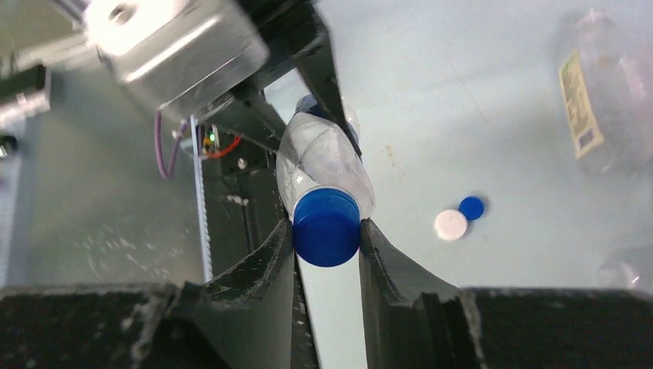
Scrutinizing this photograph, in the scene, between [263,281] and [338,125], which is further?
[338,125]

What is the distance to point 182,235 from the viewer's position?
1.616ft

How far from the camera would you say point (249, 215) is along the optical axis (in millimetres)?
486

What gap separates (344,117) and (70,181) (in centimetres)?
57.5

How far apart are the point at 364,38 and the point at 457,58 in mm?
157

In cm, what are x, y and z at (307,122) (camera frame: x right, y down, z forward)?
(-1.3, -3.6, 19.3)

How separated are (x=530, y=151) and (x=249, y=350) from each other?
0.490 meters

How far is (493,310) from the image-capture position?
3.3cm

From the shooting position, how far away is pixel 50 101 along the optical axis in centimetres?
63.5

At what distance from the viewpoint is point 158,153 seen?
542mm

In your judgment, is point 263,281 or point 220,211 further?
point 220,211

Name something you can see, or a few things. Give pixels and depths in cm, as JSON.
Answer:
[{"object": "round blue screw cap", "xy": [326, 227], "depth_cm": 13.0}]

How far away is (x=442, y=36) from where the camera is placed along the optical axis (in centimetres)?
53.6

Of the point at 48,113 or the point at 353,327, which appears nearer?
the point at 353,327

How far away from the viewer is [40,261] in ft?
1.704

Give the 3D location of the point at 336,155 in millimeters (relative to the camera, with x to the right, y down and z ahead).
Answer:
(4, -14, 163)

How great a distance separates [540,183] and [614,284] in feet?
0.456

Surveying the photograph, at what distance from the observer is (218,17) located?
9.2 centimetres
